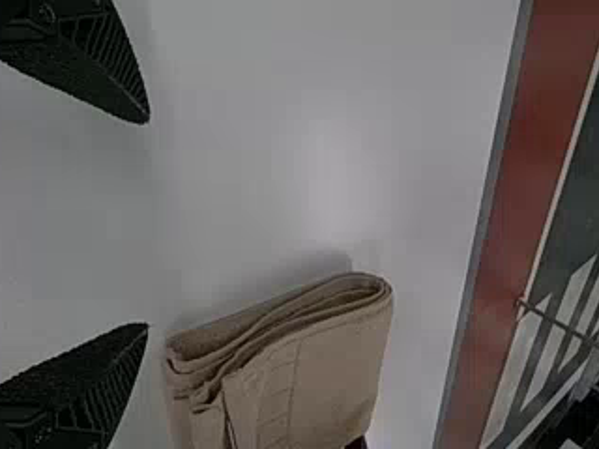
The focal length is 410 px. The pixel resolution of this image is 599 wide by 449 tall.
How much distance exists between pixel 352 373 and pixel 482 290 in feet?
8.454

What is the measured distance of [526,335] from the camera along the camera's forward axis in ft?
11.970

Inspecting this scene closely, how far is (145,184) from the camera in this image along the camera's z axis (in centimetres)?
22.4

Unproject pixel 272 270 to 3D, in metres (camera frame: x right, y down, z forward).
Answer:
(-0.020, 0.035, 0.309)

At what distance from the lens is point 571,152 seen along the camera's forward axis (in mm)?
2613

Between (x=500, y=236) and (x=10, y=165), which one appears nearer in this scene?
(x=10, y=165)

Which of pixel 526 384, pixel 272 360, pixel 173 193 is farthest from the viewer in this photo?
pixel 526 384

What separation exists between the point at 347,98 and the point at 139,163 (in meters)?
0.147

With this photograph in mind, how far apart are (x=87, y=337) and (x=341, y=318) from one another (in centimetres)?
17.9

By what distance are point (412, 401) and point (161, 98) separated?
1.812 feet

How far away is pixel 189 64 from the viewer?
0.696 feet

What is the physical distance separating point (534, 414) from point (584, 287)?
7.080 feet

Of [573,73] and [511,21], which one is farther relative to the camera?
[573,73]

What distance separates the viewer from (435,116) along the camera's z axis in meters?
0.349

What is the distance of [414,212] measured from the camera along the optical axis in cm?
38.9

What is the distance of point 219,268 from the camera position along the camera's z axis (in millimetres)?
278

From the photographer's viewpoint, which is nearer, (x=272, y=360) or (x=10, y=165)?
(x=10, y=165)

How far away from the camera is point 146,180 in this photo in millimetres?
224

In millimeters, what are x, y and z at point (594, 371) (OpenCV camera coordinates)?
(4977, 2484, 6671)

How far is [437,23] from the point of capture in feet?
1.000

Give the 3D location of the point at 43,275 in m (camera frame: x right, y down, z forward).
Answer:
(-0.133, 0.027, 0.212)

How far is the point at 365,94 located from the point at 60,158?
0.652 feet

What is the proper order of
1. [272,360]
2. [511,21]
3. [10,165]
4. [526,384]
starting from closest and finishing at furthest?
[10,165], [272,360], [511,21], [526,384]
